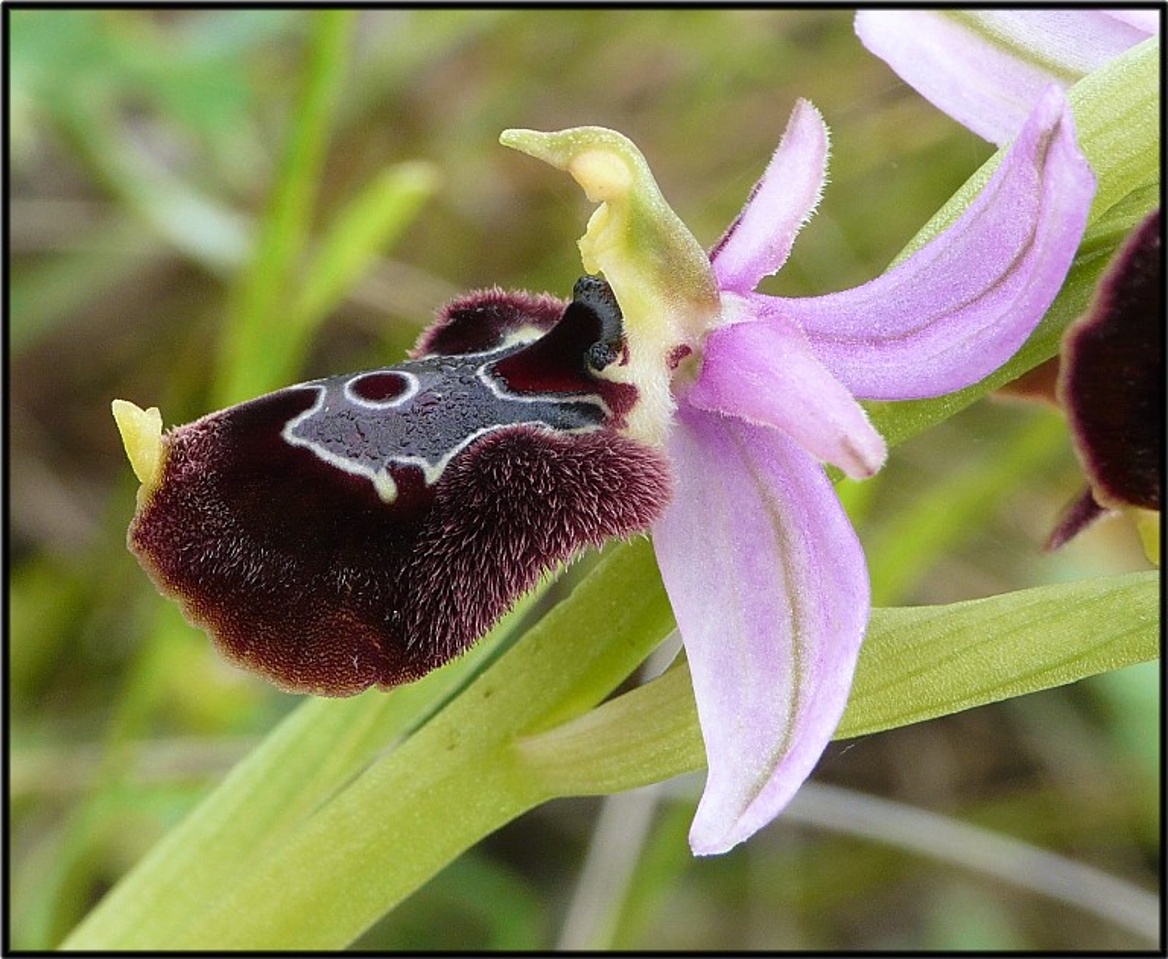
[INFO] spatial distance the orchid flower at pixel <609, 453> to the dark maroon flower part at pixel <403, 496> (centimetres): 0.7
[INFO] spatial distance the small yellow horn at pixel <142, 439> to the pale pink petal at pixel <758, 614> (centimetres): 2.0
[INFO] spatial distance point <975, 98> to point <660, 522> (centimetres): 2.1
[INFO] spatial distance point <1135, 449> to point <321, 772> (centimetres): 3.3
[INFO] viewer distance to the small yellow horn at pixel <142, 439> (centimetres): 7.1
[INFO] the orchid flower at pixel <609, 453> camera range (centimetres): 7.4
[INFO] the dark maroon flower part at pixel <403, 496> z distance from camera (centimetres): 7.2
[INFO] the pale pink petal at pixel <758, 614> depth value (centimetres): 7.3
